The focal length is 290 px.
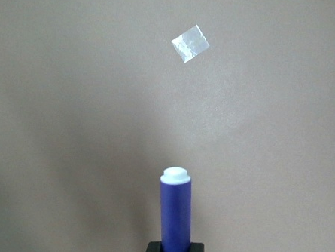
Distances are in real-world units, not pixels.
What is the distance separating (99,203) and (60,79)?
122 millimetres

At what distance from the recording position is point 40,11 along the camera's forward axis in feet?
0.925

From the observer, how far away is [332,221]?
285mm

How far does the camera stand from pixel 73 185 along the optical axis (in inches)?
11.30

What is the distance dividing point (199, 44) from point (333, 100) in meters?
0.145

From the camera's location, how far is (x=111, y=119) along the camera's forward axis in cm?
28.5

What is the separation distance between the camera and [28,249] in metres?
0.290

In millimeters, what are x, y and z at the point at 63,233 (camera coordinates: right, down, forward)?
(-102, 106, 289)

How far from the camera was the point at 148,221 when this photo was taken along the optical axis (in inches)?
11.33

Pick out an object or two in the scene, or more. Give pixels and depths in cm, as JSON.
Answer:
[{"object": "slim purple marker pen", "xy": [174, 223], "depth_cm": 14.2}]

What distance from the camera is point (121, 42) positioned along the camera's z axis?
11.10 inches

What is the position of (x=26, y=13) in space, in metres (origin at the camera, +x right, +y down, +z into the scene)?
(-0.126, -0.100, 0.282)

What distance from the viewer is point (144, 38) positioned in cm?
28.1

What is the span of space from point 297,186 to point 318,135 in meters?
0.056

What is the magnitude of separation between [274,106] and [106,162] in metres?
0.173
